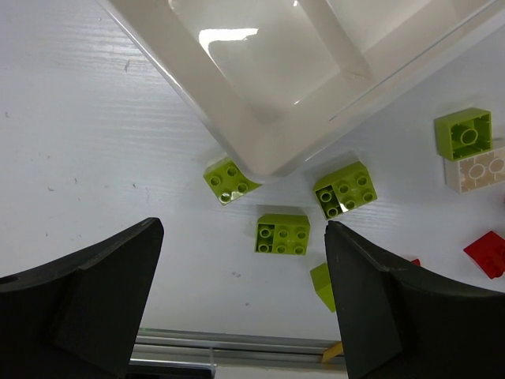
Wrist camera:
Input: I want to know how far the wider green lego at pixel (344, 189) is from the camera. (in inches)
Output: ~10 in.
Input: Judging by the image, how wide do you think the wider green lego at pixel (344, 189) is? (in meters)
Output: ~0.05 m.
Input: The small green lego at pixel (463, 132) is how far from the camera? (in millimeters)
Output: ~237 mm.
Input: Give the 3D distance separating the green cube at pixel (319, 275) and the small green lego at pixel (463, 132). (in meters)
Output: ~0.17 m.
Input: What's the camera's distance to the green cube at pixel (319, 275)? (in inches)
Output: ~12 in.
